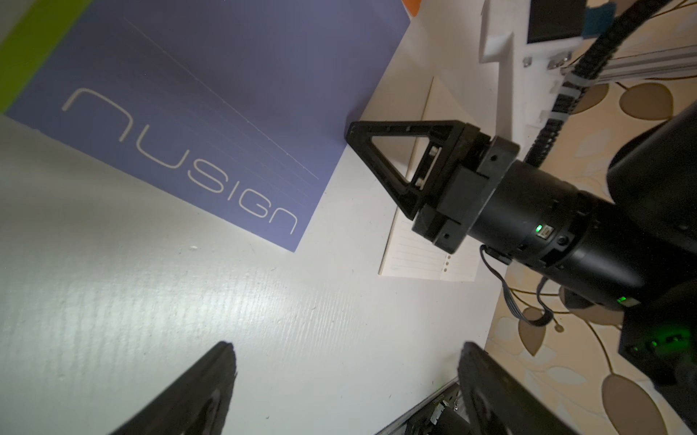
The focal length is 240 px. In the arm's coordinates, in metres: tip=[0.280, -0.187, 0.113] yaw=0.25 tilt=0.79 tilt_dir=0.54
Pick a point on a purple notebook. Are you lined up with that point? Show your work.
Purple notebook: at (211, 95)
Spot straight below the gripper: (247, 267)
Gap right in the picture ≈ -0.009 m
Gap up in the picture ≈ 0.099 m
Picture right, in the arm's axes = (cos(yaw), sin(yaw)) = (cos(0.25), sin(0.25)) = (0.969, 0.247)
Picture up, in the arm's axes = (-sin(yaw), cos(yaw)) = (-0.247, 0.969)
Move = gap right × picture right + gap up × picture up = -0.009 × (0.969, 0.247) + 0.099 × (-0.247, 0.969) = (-0.033, 0.094) m
New position = tip + move = (0.280, -0.187) + (-0.033, 0.094) = (0.247, -0.093) m
Length of the move = √((-0.033)² + 0.094²) = 0.100 m
Lined up (within 0.02 m)? 0.100 ≥ 0.02, so no
